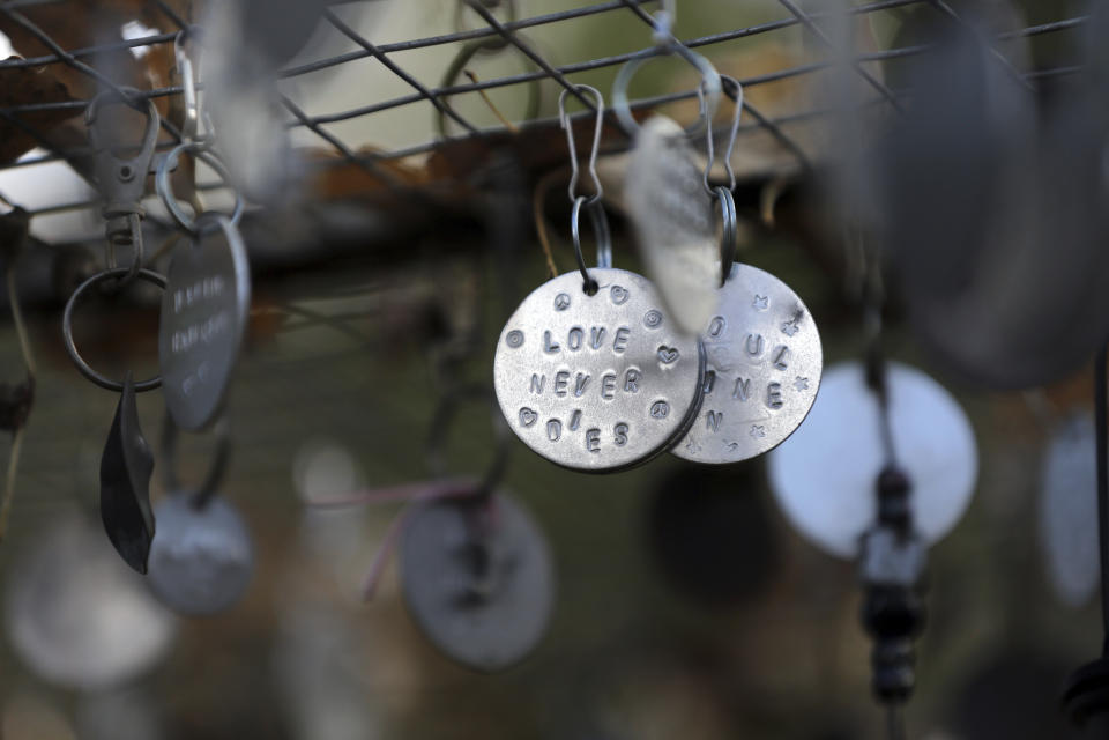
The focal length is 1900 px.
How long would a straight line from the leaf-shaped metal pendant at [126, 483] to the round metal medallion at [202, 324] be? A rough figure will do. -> 30 mm.
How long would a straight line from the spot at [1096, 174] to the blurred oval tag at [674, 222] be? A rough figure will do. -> 59 mm.
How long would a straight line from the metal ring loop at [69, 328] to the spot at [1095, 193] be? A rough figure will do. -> 156 mm.
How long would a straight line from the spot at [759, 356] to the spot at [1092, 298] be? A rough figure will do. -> 67 mm.
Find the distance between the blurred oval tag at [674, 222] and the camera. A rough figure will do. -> 266 mm.
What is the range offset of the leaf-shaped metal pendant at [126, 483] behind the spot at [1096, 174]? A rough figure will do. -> 48 mm.
